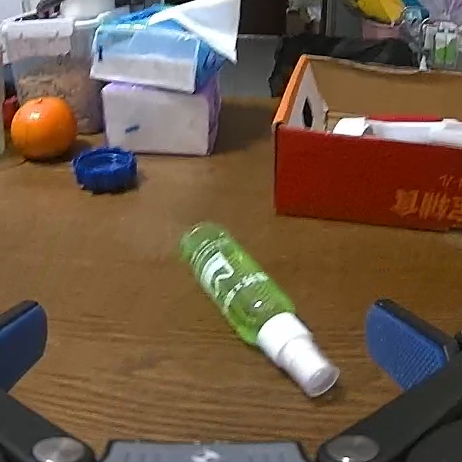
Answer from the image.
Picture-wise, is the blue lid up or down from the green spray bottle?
Up

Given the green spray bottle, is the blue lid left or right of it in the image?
Left

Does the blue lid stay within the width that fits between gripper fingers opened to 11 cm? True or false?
True

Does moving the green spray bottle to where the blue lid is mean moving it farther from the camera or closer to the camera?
Farther

